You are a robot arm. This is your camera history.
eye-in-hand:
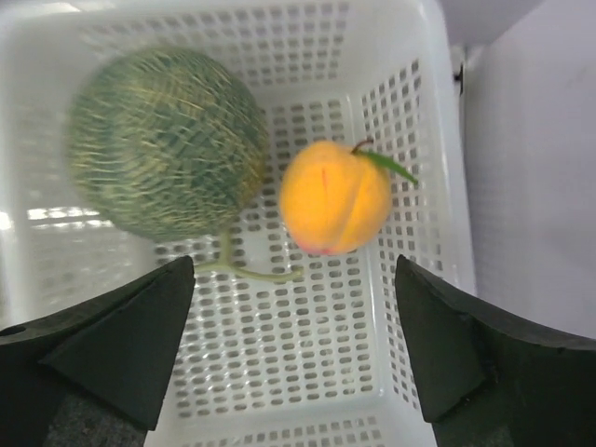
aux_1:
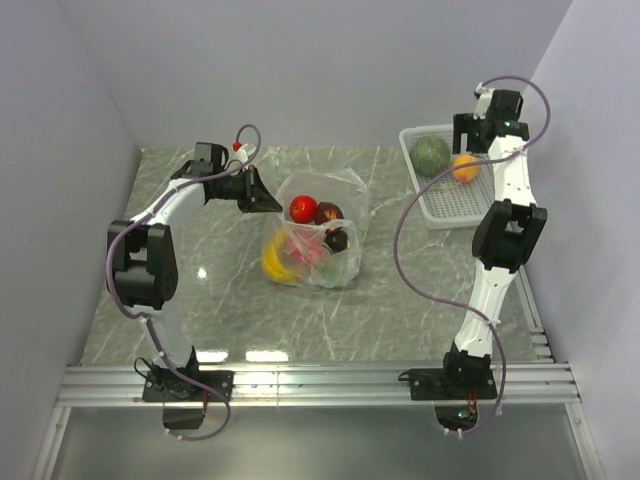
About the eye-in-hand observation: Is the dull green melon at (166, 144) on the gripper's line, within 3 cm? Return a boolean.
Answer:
false
